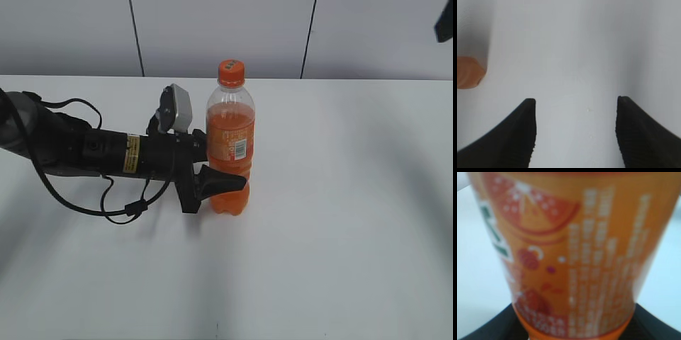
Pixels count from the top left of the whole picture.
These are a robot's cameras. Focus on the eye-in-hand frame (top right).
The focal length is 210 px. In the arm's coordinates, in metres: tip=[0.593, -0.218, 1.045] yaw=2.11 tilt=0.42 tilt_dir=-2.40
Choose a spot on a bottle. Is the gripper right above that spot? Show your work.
Bottle: at (462, 73)
Spot straight below the gripper: (586, 80)
Gap right in the picture: about -0.209 m
Gap up in the picture: about 0.017 m
Picture right, in the arm's axes = (cos(yaw), sin(yaw)) = (cos(2.11), sin(2.11)) = (-0.513, 0.858)
Picture up, in the arm's axes = (-sin(yaw), cos(yaw)) = (-0.858, -0.513)
Move = gap right * picture right + gap up * picture up = -0.209 * (-0.513, 0.858) + 0.017 * (-0.858, -0.513) = (0.093, -0.188) m
Target = tip + move = (0.593, -0.218) + (0.093, -0.188) = (0.686, -0.406) m
Length of the move = sqrt(0.093^2 + (-0.188)^2) = 0.210 m
Lined up (within 0.02 m)? 0.210 >= 0.02, so no
